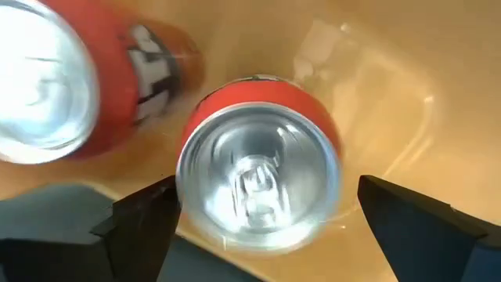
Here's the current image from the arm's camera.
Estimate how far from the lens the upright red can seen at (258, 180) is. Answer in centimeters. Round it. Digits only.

8

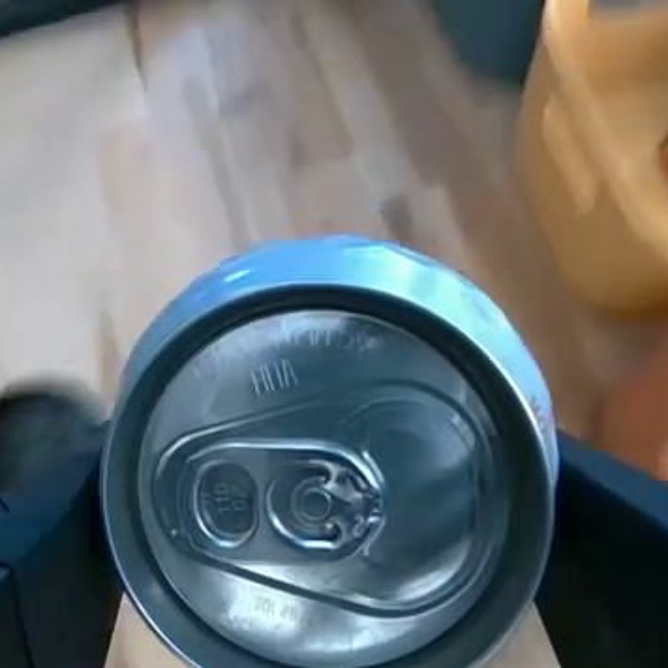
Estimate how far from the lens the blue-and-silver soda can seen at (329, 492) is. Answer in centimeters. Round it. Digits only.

8

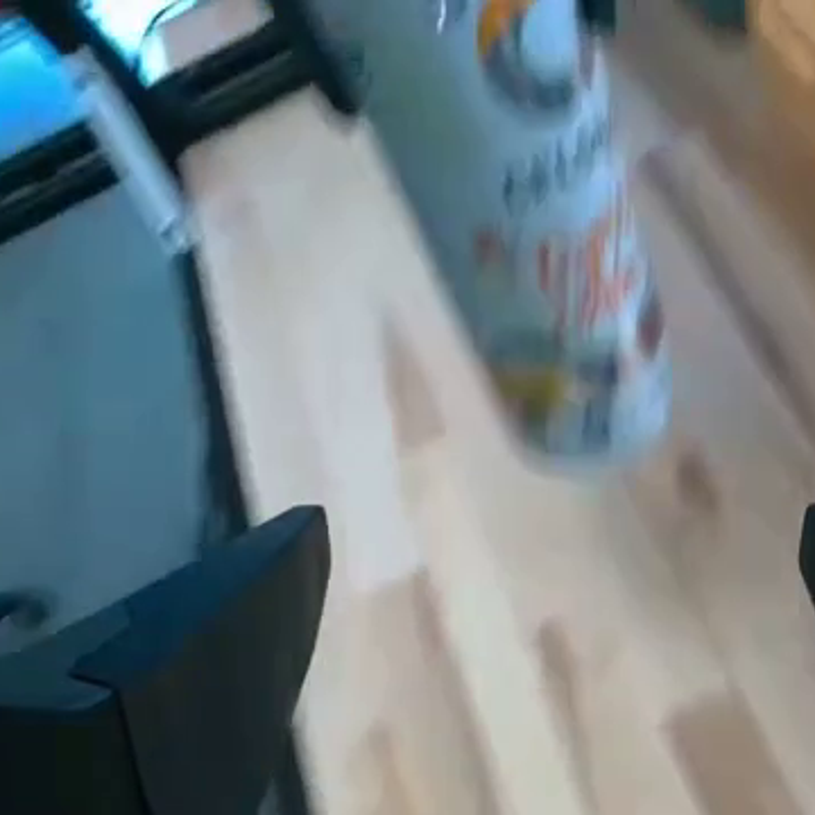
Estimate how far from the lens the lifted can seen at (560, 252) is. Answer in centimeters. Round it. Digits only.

18

